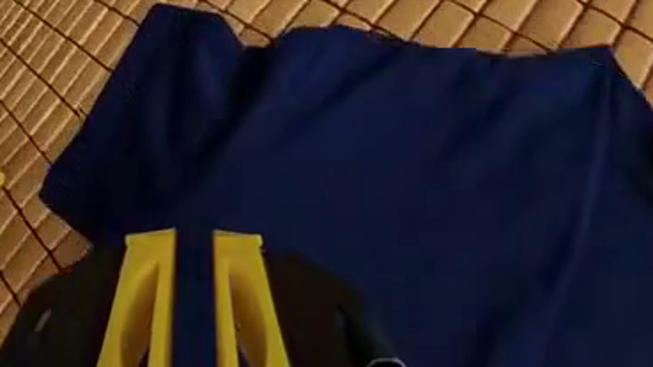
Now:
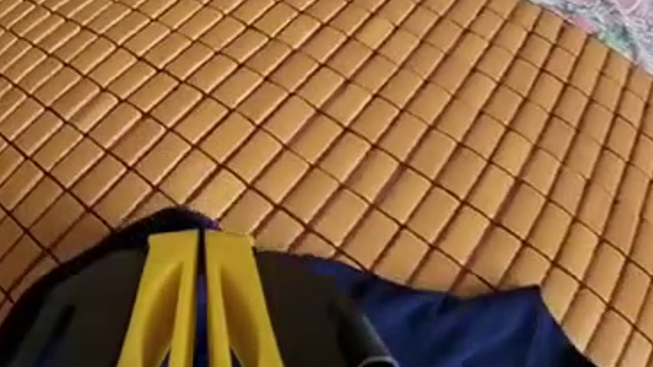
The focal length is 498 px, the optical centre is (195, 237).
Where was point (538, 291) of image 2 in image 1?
[609, 52]
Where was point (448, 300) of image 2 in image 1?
[497, 59]
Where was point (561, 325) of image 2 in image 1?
[642, 91]
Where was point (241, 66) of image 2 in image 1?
out of view
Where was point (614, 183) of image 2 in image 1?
out of view
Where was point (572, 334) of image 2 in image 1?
out of view
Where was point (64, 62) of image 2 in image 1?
out of view
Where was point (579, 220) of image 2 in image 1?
out of view
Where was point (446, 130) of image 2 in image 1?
out of view
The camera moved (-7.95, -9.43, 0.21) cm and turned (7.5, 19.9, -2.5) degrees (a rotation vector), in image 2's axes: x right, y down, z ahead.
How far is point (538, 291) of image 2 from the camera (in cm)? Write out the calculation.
Same point in image 1: (609, 52)
Lens distortion: too large to triangulate
Estimated depth ≈ 27.1 cm
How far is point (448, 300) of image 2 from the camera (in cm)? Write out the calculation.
Same point in image 1: (497, 59)
Lens distortion: too large to triangulate
Estimated depth ≈ 27.5 cm
